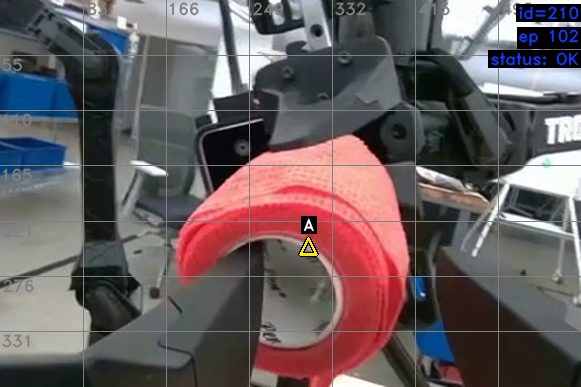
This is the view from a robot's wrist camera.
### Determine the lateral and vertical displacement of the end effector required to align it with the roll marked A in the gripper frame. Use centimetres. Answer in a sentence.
That's 1.1 cm left and 1.1 cm up.

